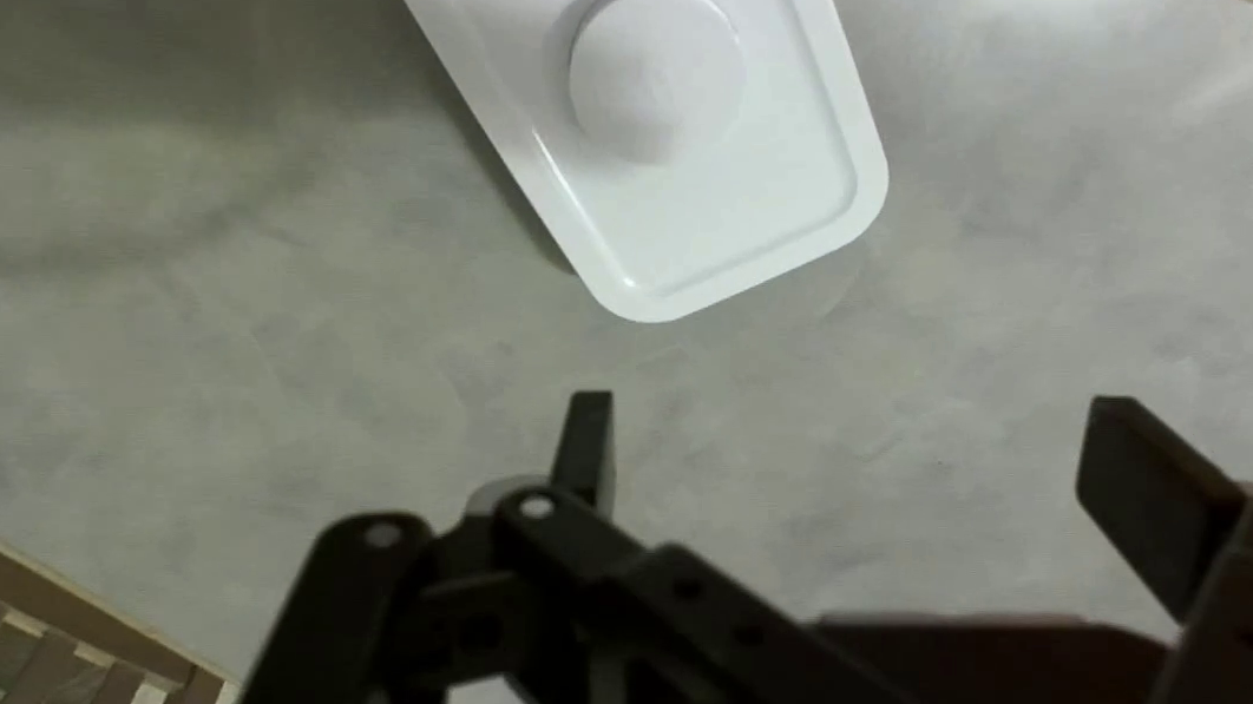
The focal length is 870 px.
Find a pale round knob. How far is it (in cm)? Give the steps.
Location: (658, 60)
Opposite edges: (569, 72), (745, 72)
Apparent size = 745 − 569 = 176 px
True size ≈ 5.0 cm
Depth = focal length × true size ÷ apparent size = 870 × 5.0 ÷ 176 = 24.7 cm
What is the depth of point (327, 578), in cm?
9.9
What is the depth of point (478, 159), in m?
0.296
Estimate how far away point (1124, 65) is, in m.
0.296
